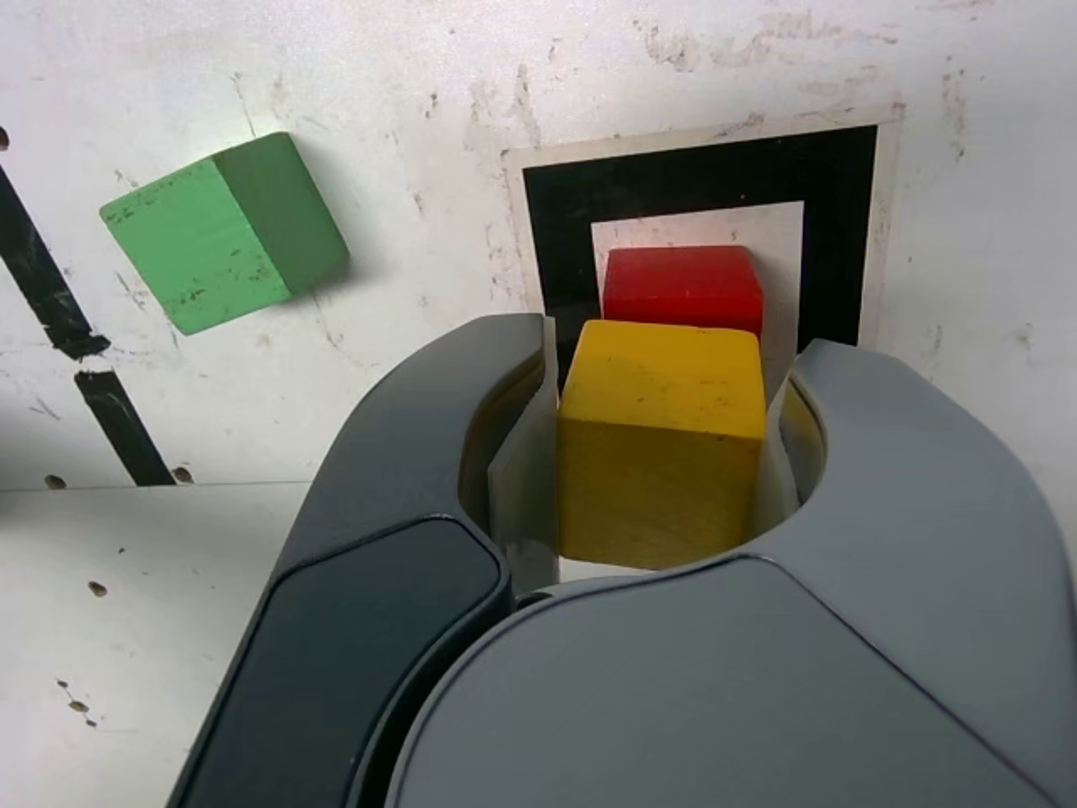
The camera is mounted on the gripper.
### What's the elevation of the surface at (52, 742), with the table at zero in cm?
0.0

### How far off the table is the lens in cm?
19.9

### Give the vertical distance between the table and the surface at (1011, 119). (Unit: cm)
0.0

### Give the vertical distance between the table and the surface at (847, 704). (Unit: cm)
16.4

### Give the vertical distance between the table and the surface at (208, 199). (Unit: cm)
4.0

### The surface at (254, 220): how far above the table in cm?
3.8

